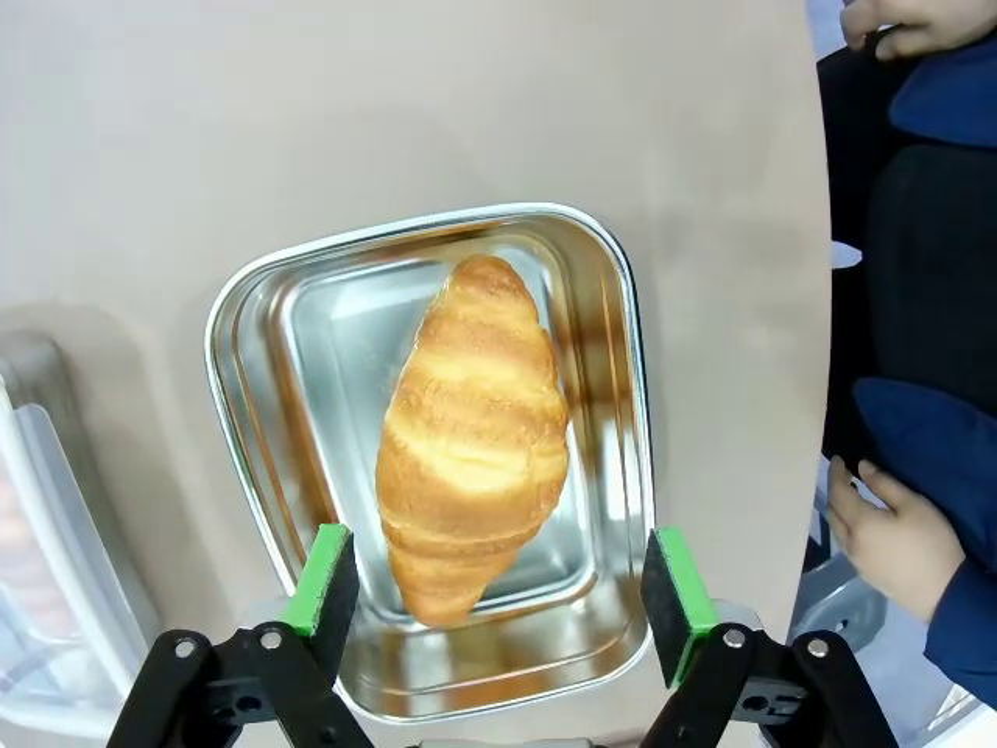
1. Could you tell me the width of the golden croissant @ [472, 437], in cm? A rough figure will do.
Maybe 7 centimetres.
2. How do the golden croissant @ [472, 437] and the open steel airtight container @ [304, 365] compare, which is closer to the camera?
The golden croissant is the nearer one.
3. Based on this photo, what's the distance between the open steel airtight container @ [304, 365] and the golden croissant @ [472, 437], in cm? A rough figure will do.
8 centimetres or so.
